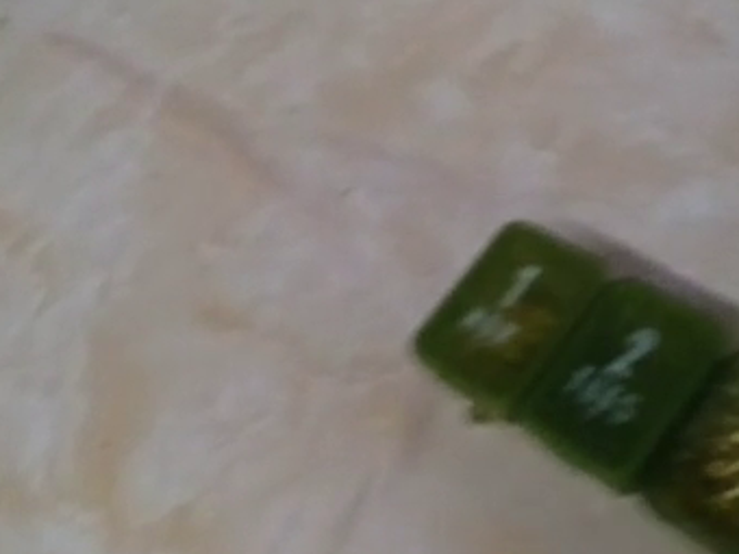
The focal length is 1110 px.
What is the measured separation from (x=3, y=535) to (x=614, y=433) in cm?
16.2

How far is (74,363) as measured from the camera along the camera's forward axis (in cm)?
29.9

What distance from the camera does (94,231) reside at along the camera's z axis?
1.054ft

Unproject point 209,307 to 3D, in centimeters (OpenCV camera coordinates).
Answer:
(-4.2, 0.8, 29.3)

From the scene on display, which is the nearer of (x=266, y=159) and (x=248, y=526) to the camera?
(x=248, y=526)

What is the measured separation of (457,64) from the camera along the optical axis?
0.309m

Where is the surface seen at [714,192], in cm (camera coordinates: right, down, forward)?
(8.4, -2.1, 26.2)

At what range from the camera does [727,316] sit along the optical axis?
0.800ft

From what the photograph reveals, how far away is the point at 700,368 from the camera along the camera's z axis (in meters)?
0.214

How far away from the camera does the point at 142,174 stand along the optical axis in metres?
0.326

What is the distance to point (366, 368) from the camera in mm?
268

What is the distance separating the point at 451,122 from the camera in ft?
0.979

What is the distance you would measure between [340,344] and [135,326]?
2.40 inches

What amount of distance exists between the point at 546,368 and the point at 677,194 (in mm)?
68

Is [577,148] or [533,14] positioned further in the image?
[533,14]

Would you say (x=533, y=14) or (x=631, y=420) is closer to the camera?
(x=631, y=420)

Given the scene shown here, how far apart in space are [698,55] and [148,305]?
0.162 metres

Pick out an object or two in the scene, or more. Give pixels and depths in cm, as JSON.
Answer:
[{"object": "pill box", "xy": [670, 383], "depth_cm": 21.4}]
